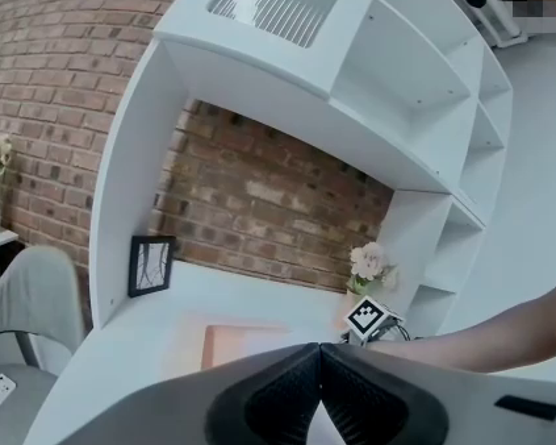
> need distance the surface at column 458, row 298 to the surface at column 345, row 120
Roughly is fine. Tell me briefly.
Just about 716 mm.
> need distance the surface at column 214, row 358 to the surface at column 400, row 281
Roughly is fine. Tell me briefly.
Just about 517 mm.
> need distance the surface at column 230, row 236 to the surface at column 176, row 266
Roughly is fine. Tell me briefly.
Just about 184 mm.
